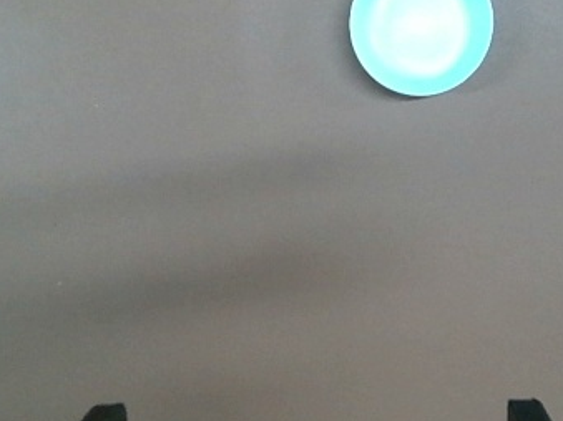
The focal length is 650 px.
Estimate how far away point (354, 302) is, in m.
0.618
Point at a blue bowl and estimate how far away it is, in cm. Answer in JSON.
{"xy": [421, 22], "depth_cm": 57.3}
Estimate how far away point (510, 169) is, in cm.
59.5
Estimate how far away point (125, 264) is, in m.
0.616
